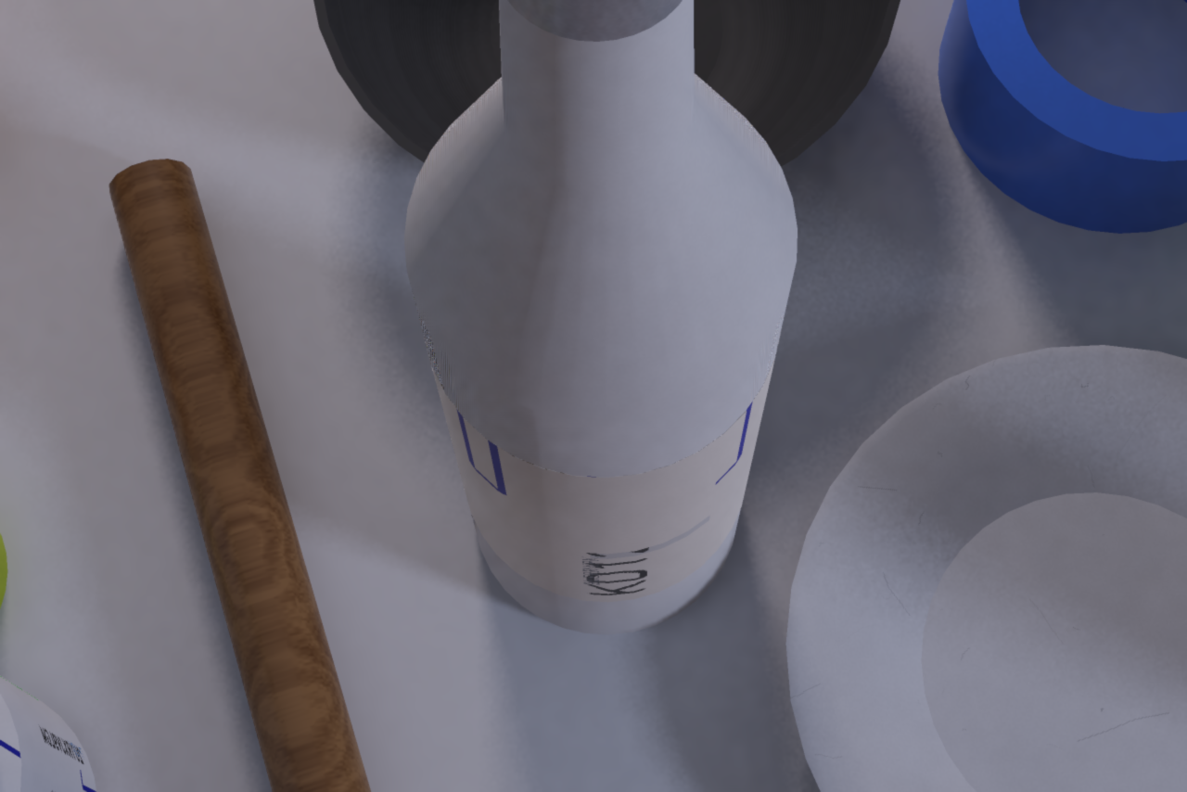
- What's the range from the camera to the point at x=695, y=88, in cm?
- 31.7 centimetres.
- Estimate the camera's range to the point at x=6, y=616. Give it in cm.
- 52.7 centimetres.
- What distance separates the point at x=1056, y=645 from the camera, in cm?
- 51.7 centimetres.
- How far into the scene is the point at x=902, y=785, counting from the camera, in cm?
- 49.7 centimetres.
- Measure how far the point at x=695, y=88 and the point at x=945, y=689 are from each other. Give it in cm.
- 24.9 centimetres.
- Report the depth value at the point at x=945, y=689. Give it in cm.
- 51.3 centimetres.
- Depth reading at the point at x=485, y=73, in cm?
- 57.8 centimetres.
